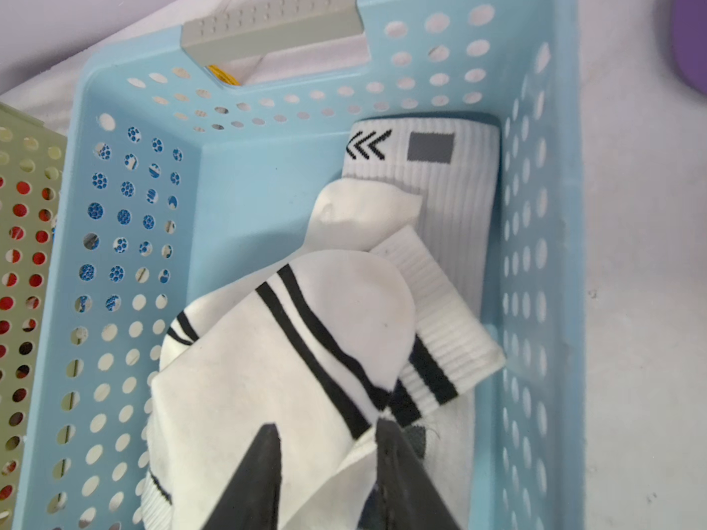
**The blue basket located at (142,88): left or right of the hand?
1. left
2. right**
1

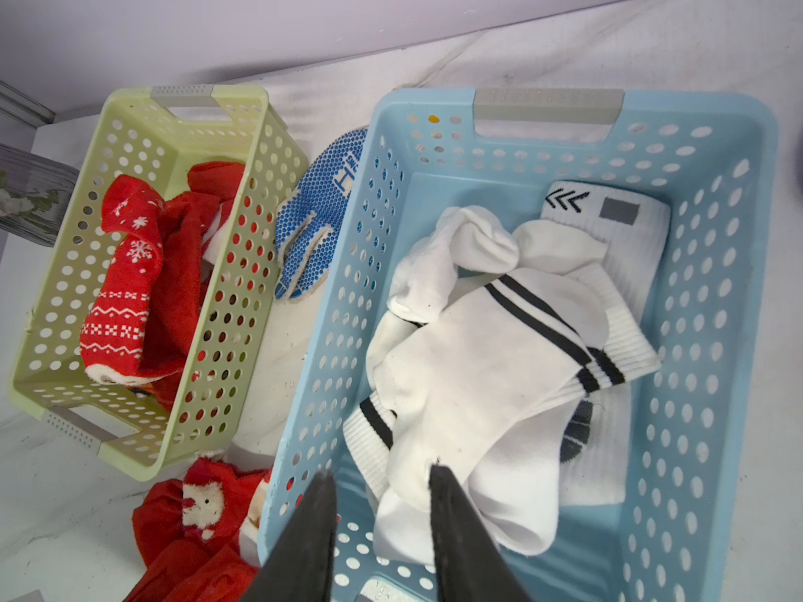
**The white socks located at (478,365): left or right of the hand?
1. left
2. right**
2

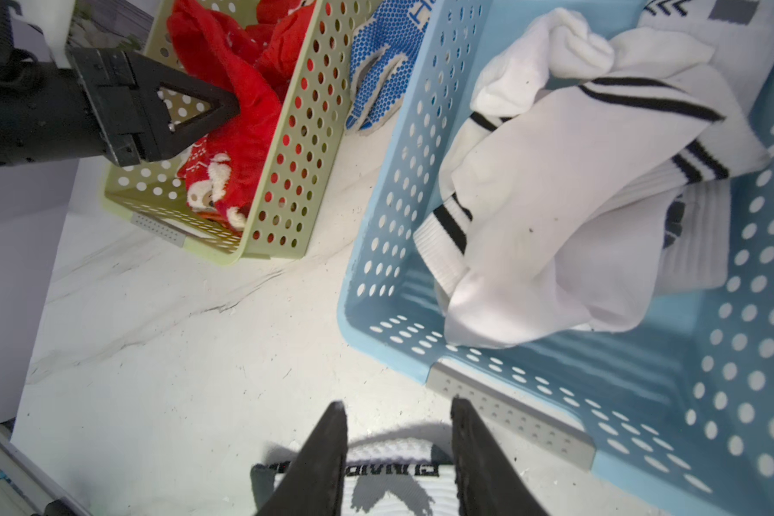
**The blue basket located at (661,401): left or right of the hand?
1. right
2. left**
1

